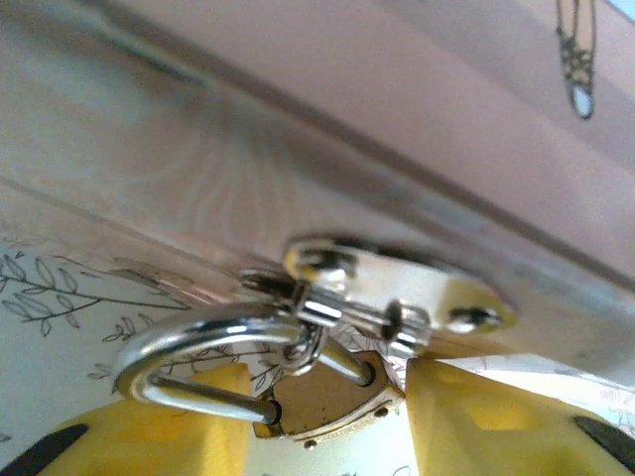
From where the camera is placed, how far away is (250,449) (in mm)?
95

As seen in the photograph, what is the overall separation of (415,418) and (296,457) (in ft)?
0.124

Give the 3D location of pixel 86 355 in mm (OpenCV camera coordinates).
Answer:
(-52, 26, 85)

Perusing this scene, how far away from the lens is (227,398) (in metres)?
0.070

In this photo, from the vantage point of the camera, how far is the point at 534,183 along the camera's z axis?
4.9 centimetres

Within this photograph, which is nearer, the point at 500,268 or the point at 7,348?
the point at 500,268

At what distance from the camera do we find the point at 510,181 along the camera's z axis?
0.157 feet

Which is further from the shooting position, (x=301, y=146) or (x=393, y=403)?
(x=393, y=403)

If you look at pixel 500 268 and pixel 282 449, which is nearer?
pixel 500 268

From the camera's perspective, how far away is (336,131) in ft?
0.135

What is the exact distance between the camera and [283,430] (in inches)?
3.55

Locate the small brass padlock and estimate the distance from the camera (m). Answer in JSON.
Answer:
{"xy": [318, 398], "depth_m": 0.091}

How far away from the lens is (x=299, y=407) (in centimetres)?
9.1

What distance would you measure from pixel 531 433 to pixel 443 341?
0.072 feet

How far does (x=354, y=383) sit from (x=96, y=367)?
0.058 metres

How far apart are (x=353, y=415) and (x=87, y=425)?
5.3 centimetres

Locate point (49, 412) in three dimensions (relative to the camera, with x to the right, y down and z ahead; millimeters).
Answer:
(-57, 36, 80)

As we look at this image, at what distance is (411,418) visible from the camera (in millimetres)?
83
